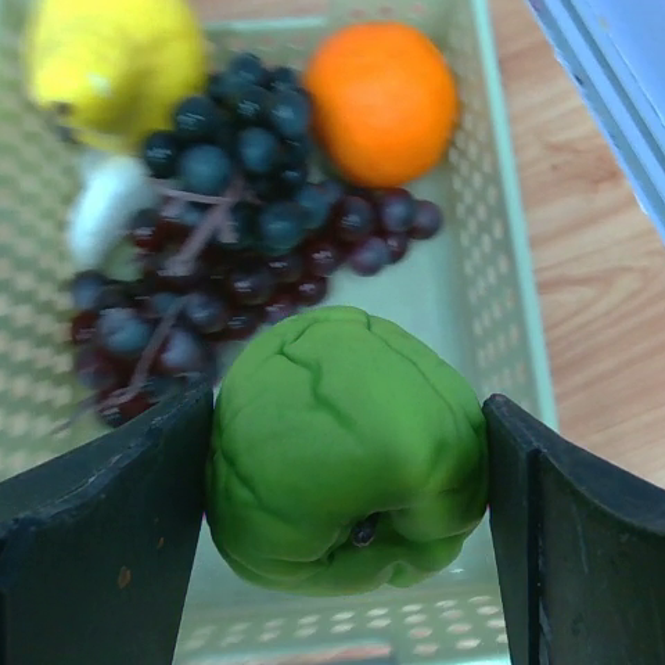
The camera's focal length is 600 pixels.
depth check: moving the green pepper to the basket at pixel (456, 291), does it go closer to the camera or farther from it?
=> farther
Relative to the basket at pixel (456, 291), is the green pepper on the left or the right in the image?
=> left
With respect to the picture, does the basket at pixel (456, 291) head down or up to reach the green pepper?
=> down
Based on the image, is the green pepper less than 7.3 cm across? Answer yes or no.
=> yes
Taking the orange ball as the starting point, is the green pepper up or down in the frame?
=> down
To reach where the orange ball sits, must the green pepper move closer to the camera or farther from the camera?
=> farther
